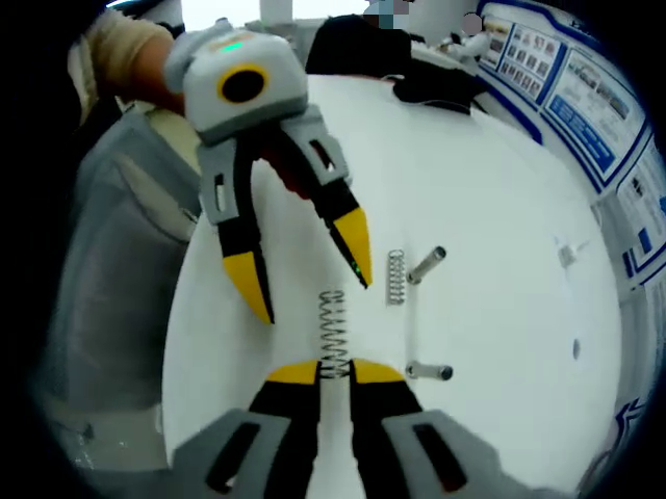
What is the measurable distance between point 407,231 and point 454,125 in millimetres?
357

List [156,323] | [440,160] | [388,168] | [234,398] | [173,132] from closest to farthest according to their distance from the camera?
1. [234,398]
2. [156,323]
3. [388,168]
4. [440,160]
5. [173,132]

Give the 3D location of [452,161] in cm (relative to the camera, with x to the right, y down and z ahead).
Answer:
(19.3, -15.9, 30.6)

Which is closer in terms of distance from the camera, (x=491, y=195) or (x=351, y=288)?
(x=351, y=288)

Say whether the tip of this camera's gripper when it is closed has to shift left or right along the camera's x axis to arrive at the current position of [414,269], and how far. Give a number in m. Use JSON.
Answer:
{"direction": "right", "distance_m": 0.069}

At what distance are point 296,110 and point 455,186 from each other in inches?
10.05

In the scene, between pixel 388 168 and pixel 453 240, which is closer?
pixel 453 240

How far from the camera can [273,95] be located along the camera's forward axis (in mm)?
97

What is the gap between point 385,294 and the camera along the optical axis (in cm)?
20.1

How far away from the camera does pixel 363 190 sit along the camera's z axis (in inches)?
10.05

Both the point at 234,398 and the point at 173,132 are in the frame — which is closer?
the point at 234,398

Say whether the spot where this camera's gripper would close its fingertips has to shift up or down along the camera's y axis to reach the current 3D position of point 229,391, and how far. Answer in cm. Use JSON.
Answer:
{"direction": "down", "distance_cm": 5.7}

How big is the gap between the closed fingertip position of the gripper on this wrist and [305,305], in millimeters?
75

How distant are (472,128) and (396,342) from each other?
20.57 inches

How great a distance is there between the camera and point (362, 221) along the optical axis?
130 millimetres

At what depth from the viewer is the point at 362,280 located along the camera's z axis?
0.441 feet

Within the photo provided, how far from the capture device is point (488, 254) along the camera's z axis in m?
0.231

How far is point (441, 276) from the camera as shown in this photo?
21.3cm

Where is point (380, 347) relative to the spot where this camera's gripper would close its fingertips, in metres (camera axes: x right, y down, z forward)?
(0.034, 0.019, 0.053)

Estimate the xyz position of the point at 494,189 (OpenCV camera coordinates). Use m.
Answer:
(0.269, -0.114, 0.290)

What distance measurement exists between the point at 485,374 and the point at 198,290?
31.1 cm

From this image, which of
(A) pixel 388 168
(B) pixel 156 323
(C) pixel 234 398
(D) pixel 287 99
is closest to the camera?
(D) pixel 287 99

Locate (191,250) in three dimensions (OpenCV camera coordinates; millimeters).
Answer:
(-161, -7, 207)

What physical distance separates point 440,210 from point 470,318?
13.8cm

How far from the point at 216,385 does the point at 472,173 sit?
45.0 cm

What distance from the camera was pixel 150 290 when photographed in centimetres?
18.6

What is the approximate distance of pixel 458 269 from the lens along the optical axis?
8.58 inches
